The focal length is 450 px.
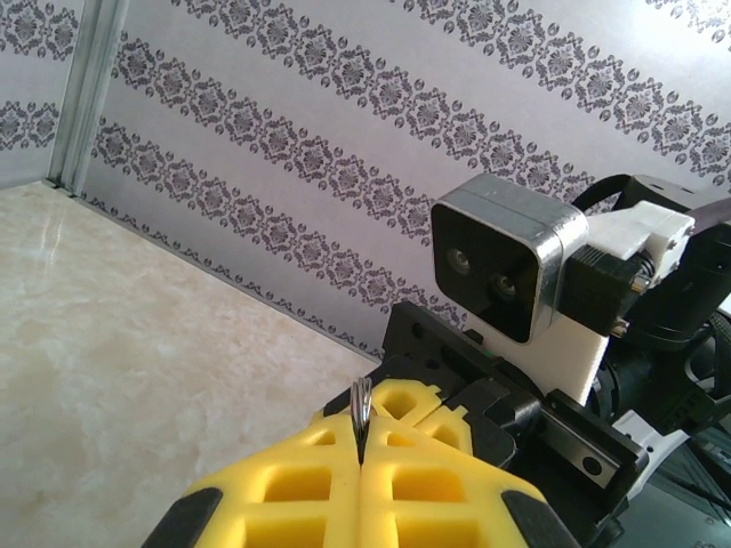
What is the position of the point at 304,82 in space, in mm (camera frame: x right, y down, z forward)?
(-76, -279, 639)

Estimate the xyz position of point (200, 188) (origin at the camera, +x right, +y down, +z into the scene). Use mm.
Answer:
(-253, -143, 720)

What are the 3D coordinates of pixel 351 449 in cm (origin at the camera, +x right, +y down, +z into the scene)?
(-0.1, 2.9, 7.6)

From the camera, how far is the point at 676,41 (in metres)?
0.55

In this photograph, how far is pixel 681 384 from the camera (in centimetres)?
22.4

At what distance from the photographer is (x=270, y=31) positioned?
2.044 ft

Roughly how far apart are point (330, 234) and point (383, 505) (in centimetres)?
66.0

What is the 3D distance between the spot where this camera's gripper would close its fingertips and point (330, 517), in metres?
0.04

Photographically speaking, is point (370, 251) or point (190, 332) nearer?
point (190, 332)

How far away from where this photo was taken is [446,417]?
14.2cm

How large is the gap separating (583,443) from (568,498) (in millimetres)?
22

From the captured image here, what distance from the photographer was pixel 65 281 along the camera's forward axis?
508 mm

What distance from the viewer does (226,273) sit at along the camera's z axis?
0.76m

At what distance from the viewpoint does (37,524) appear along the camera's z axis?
29.9 centimetres

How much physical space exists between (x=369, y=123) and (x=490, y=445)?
0.58 m

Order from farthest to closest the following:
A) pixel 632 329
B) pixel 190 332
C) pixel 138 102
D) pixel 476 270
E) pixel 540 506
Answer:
pixel 138 102 > pixel 190 332 > pixel 632 329 > pixel 476 270 > pixel 540 506

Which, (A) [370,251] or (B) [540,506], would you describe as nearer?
(B) [540,506]

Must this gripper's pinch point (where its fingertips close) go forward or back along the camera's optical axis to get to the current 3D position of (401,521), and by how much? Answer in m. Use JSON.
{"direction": "back", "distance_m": 0.036}

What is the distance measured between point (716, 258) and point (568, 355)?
2.99 inches

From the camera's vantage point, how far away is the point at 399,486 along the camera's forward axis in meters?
0.07

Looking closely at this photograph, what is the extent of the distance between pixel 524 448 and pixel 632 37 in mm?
610

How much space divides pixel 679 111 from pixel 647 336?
543 millimetres

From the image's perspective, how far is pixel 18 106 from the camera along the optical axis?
60.6cm

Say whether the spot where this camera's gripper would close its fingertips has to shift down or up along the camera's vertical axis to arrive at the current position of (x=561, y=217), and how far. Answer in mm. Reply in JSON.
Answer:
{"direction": "up", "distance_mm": 51}

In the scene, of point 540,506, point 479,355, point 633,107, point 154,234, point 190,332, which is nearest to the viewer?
point 540,506

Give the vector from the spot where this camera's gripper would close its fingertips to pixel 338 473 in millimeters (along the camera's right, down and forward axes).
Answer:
(-4, -4, -24)

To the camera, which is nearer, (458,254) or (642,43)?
(458,254)
